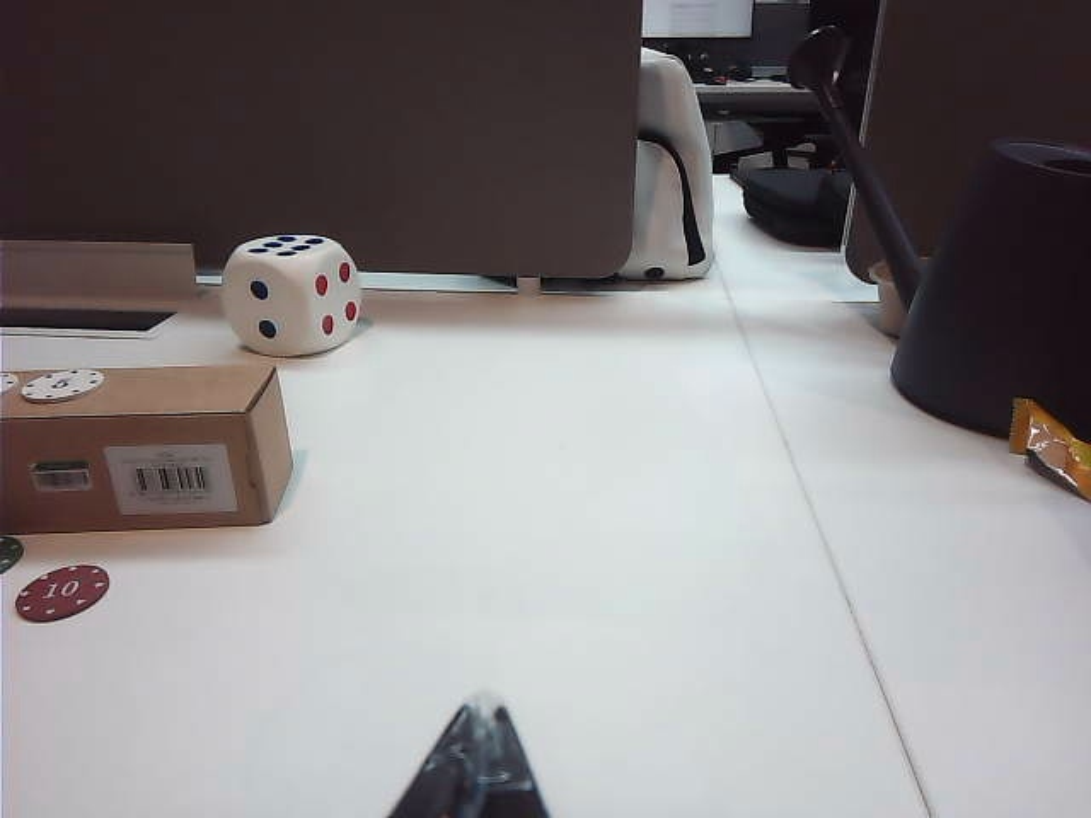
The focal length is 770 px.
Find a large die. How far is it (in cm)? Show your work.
Position in the image: (294, 293)
Opposite edges: (291, 236), (291, 357)
Apparent size = 357 - 236 = 121 px
Actual size: about 10.1 cm
Depth = focal length * actual size / apparent size = 770 * 10.1 / 121 = 64.3 cm
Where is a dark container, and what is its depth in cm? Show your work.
Position in the image: (1008, 290)
Opposite edges: (990, 152), (990, 435)
Apparent size = 435 - 152 = 283 px
Actual size: about 18.0 cm
Depth = focal length * actual size / apparent size = 770 * 18.0 / 283 = 49.0 cm
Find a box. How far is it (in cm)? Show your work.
Position in the image: (137, 442)
Opposite edges: (142, 368), (147, 528)
Apparent size = sqrt((147 - 142)^2 + (528 - 368)^2) = 160 px
Actual size: about 8.8 cm
Depth = focal length * actual size / apparent size = 770 * 8.8 / 160 = 42.4 cm
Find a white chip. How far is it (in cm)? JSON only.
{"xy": [63, 387], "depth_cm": 40.8}
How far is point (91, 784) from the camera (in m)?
0.271
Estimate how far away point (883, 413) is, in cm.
53.8
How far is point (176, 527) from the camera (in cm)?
41.1
